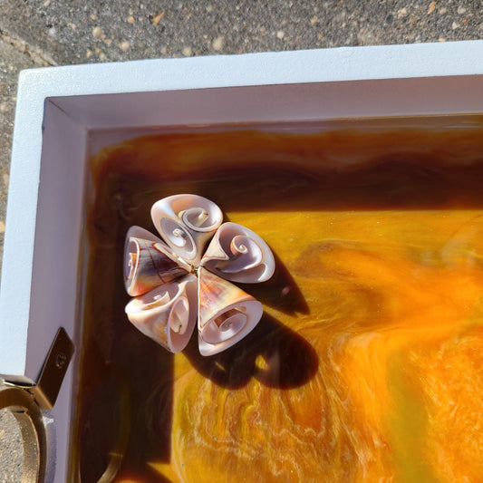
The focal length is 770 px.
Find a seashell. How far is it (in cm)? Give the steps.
Location: (223, 313)
Opposite edges: (218, 276), (227, 348)
Size in the image = √((227 − 218)² + (348 − 276)²) = 73 px
Physical size ≈ 2.7 cm
Distance from the camera = focal length × physical size ÷ size in the image = 770 × 2.7 ÷ 73 = 28.5 cm
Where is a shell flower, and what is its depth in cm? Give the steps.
Location: (193, 275)
Opposite edges: (175, 195), (213, 352)
Size in the image = √((213 − 175)² + (352 − 195)²) = 162 px
Physical size ≈ 6.1 cm
Distance from the camera = focal length × physical size ÷ size in the image = 770 × 6.1 ÷ 162 = 29.0 cm
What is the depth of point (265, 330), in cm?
29.9
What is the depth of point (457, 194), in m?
0.296
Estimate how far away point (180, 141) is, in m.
0.308
